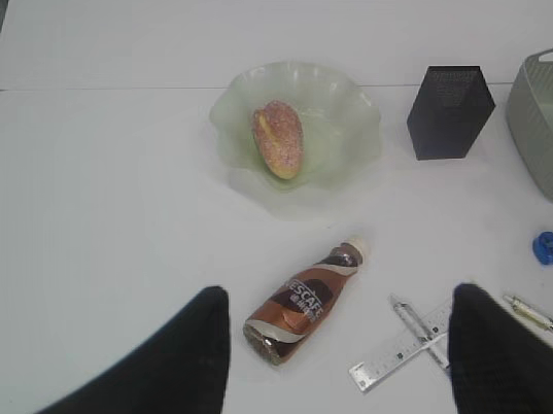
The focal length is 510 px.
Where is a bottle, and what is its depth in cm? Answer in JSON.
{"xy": [308, 301], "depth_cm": 51.4}
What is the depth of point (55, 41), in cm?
73.2
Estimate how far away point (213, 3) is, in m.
0.82
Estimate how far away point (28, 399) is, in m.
0.49
